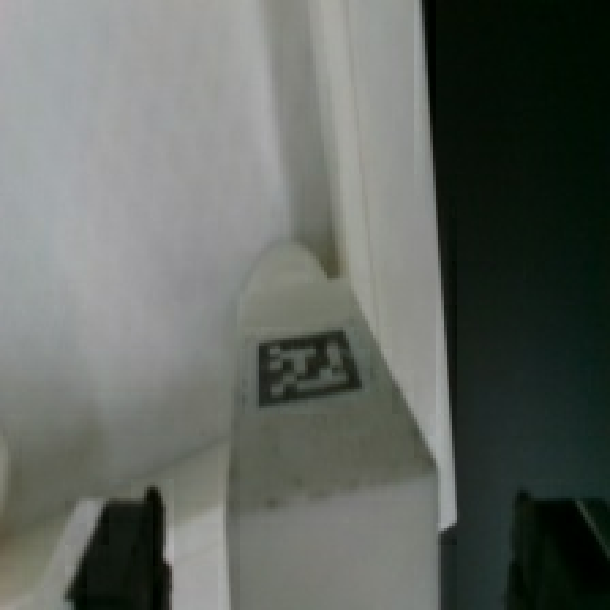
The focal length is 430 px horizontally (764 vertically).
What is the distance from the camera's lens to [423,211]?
0.407ft

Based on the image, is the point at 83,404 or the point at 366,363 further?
the point at 83,404

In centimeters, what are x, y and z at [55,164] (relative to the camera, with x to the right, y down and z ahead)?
(-8.0, -2.4, 13.6)

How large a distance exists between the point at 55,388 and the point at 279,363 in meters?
0.09

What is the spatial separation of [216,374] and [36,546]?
0.230ft

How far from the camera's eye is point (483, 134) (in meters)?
0.15

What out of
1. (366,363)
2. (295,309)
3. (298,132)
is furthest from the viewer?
(298,132)

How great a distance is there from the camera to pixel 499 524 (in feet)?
0.59

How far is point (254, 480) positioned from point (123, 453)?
0.10 meters

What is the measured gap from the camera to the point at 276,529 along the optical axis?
0.209 ft

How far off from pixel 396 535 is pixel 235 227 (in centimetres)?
9.5

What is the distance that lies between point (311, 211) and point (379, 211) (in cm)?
3.2

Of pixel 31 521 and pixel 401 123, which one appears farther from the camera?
pixel 31 521

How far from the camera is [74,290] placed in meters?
0.14

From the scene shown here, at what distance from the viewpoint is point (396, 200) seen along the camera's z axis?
0.12 m

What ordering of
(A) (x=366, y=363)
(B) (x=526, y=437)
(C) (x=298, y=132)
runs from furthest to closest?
1. (B) (x=526, y=437)
2. (C) (x=298, y=132)
3. (A) (x=366, y=363)

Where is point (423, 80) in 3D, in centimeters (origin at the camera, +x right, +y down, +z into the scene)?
(3.1, -3.4, 11.8)

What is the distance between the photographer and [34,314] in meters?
0.14

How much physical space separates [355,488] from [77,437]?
122mm

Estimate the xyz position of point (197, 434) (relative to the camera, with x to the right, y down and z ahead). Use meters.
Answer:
(-0.040, 0.027, 0.155)

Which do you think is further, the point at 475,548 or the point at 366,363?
the point at 475,548

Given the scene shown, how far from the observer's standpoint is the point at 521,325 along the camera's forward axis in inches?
6.55

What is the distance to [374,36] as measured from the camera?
11.6cm
